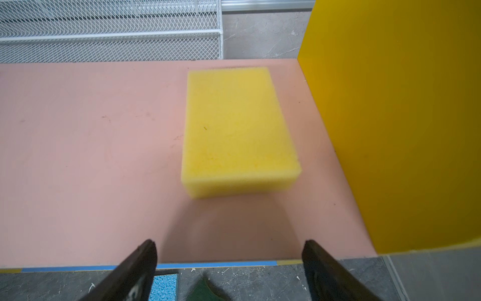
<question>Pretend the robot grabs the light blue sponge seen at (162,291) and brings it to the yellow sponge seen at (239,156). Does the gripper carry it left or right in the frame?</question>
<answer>right</answer>
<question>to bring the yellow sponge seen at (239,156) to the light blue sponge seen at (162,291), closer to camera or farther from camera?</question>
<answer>farther</answer>
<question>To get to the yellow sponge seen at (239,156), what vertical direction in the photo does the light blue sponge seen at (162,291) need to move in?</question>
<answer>up</answer>
